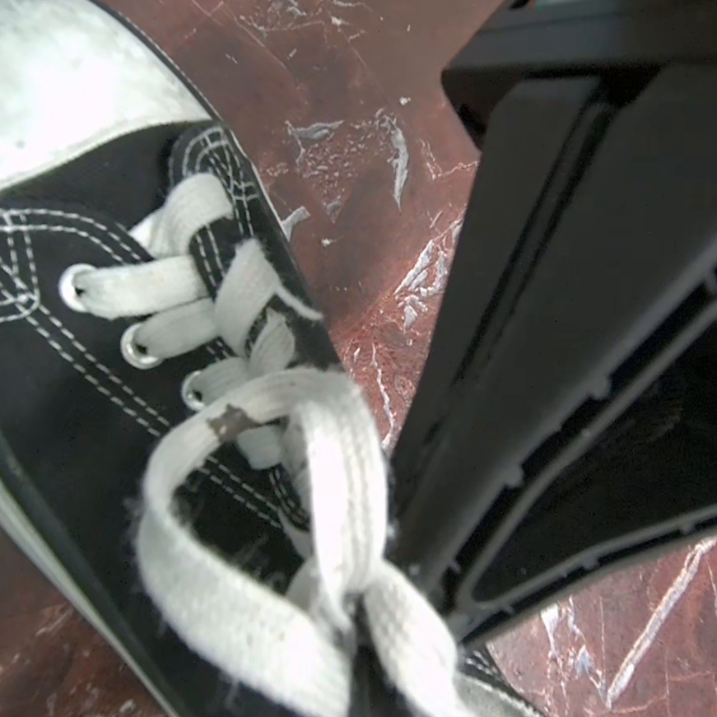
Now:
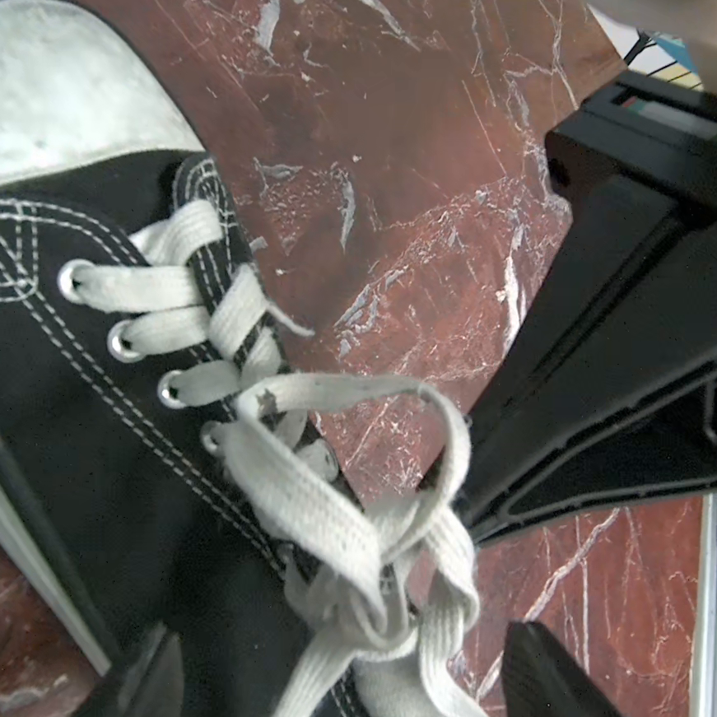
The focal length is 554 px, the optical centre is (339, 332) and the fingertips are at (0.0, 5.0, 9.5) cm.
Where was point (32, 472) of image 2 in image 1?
[54, 498]
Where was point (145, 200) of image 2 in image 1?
[143, 186]
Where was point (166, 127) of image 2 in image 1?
[159, 99]
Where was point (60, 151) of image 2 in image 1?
[43, 149]
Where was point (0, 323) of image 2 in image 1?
[4, 344]
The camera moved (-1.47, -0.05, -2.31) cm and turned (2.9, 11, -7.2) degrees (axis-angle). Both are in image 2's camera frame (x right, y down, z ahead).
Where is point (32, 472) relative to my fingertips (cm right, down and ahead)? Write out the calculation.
In image 1: (54, 498)
Lens distortion: small
With the camera's turn undone = (54, 498) rotated by (-2.9, -11, 7.2) degrees = (-128, 504)
Parallax in x = -128 − 32 = -160 px
Pixels from centre = -128 − 339 = -467 px
Depth = (focal length × move right − pixels from centre × move ahead) / parallax = (554 × (-1.47) − (-467) × (-2.31)) / (-160) = (-814.38 − 1078.77) / (-160) = -1893.15 / (-160) = 11.8 cm
Right of the camera ≈ -6.6 cm
Down from the camera ≈ 2.8 cm
From the fingertips = (right, down, depth) − fingertips = (-6.6, 2.8, 11.8) − (0.0, 5.0, 9.5) = (-6.6, -2.2, 2.3) cm
Would the fingertips close on that exact spot? no
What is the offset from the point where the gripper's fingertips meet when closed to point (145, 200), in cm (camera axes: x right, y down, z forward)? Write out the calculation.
In image 1: (143, 186)
Lens distortion: small
With the camera's turn undone = (143, 186) rotated by (-2.9, -11, 7.2) degrees = (38, 172)
Parallax in x = 38 − 145 = -107 px
Pixels from centre = 38 − 339 = -301 px
Depth = (focal length × move right − pixels from centre × move ahead) / parallax = (554 × (-1.47) − (-301) × (-2.31)) / (-107) = (-814.38 − 695.31) / (-107) = -1509.69 / (-107) = 14.1 cm
Right of the camera ≈ -5.0 cm
Down from the camera ≈ -3.2 cm
From the fingertips = (right, down, depth) − fingertips = (-5.0, -3.2, 14.1) − (0.0, 5.0, 9.5) = (-5.0, -8.2, 4.6) cm
Would the fingertips close on that exact spot? no
